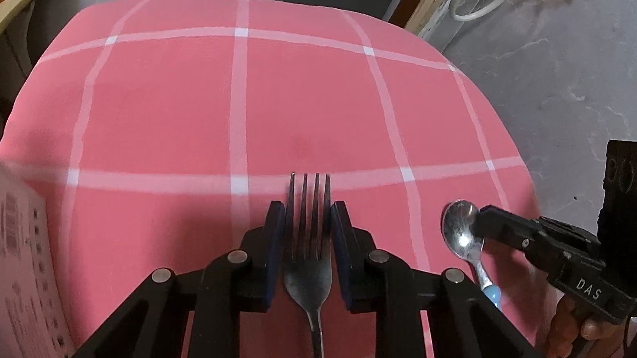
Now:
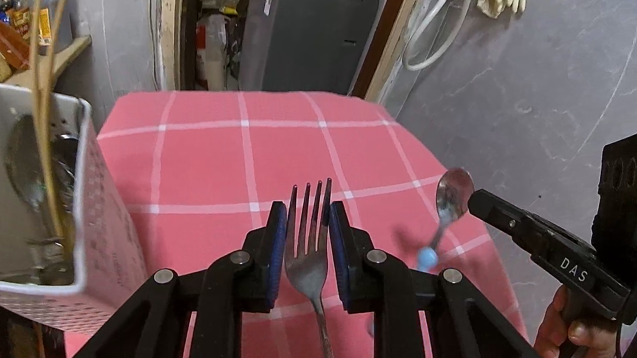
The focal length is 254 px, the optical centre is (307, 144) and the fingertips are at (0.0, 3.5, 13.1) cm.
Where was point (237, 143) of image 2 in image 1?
[224, 58]
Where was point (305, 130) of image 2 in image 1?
[340, 55]
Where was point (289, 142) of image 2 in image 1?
[313, 70]
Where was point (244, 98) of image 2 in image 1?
[248, 5]
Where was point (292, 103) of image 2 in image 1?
[322, 19]
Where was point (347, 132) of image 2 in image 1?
[403, 69]
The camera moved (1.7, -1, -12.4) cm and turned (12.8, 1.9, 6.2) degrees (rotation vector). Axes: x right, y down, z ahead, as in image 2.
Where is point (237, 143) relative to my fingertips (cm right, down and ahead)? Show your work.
Match in image 1: (224, 58)
Lens distortion: too large to triangulate
Estimated depth ≈ 27.7 cm
Right of the camera ≈ -7.8 cm
Down from the camera ≈ -0.1 cm
Offset = (right, down, depth) - fingertips = (-7.8, -0.1, 27.7) - (0.0, 3.5, 13.1) = (-7.8, -3.6, 14.6) cm
If I closed now, would that point be between the fingertips? no
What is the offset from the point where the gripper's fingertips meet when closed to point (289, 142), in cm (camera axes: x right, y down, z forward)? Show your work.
Match in image 1: (313, 70)
Lens distortion: too large to triangulate
Estimated depth ≈ 29.7 cm
Right of the camera = (x - centre x) × depth / focal length = (289 - 307) × 29.7 / 254 = -2.1 cm
Down from the camera = (y - centre y) × depth / focal length = (142 - 144) × 29.7 / 254 = -0.2 cm
Offset = (right, down, depth) - fingertips = (-2.1, -0.2, 29.7) - (0.0, 3.5, 13.1) = (-2.1, -3.7, 16.6) cm
If I closed now, would that point be between the fingertips? no
